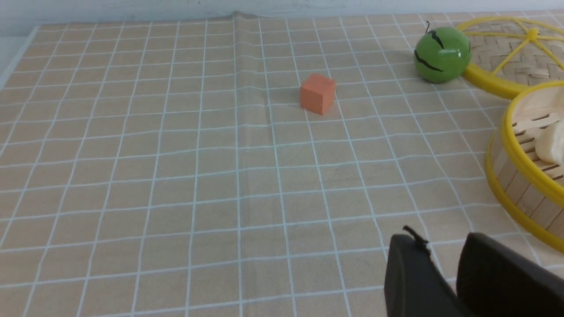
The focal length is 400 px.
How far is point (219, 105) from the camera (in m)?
0.55
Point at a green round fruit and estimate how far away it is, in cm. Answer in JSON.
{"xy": [441, 55], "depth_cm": 53.6}
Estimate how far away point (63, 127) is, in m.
0.52
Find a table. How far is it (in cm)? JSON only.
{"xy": [132, 198], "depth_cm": 43.9}
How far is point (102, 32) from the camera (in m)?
0.68
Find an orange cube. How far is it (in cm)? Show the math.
Pixel: (318, 93)
Opposite edges: (310, 111), (324, 75)
Apparent span = √((324 - 310)² + (111 - 75)²) = 39 px
True span ≈ 4.9 cm
Depth = focal length · true span / apparent span = 400 · 4.9 / 39 = 50.3 cm
